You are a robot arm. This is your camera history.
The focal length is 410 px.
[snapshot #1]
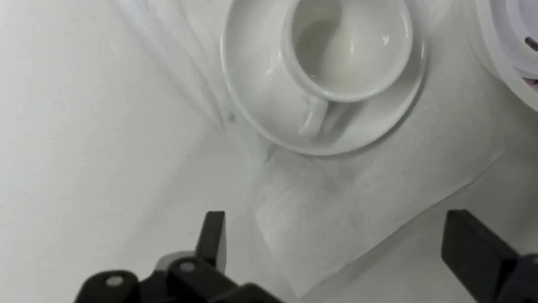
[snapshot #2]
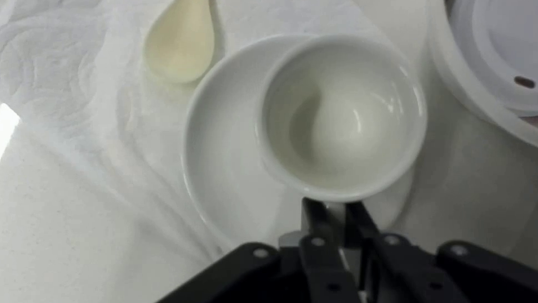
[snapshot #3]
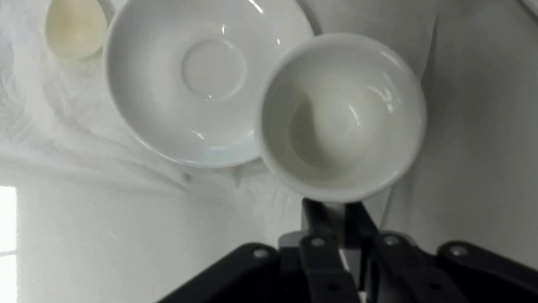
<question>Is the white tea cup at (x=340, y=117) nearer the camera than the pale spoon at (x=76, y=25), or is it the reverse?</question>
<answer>white tea cup</answer>
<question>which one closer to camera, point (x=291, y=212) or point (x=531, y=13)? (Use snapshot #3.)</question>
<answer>point (x=291, y=212)</answer>
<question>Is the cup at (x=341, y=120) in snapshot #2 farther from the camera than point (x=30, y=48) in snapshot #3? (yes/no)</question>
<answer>No.</answer>
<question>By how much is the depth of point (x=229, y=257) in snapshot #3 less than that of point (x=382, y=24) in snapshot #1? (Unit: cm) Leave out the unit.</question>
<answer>10.1</answer>
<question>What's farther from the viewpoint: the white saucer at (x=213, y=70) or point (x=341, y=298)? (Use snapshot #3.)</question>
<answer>white saucer at (x=213, y=70)</answer>
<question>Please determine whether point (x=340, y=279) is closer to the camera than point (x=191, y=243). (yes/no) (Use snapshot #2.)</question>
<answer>Yes.</answer>
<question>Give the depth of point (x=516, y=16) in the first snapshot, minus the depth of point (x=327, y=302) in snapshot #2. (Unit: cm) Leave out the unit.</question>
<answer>14.6</answer>
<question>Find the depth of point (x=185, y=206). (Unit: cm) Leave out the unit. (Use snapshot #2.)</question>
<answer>20.9</answer>
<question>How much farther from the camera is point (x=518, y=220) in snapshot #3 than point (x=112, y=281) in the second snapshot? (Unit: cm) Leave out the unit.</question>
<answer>4.1</answer>
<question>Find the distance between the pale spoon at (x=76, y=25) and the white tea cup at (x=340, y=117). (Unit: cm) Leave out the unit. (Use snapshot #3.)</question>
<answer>16.3</answer>
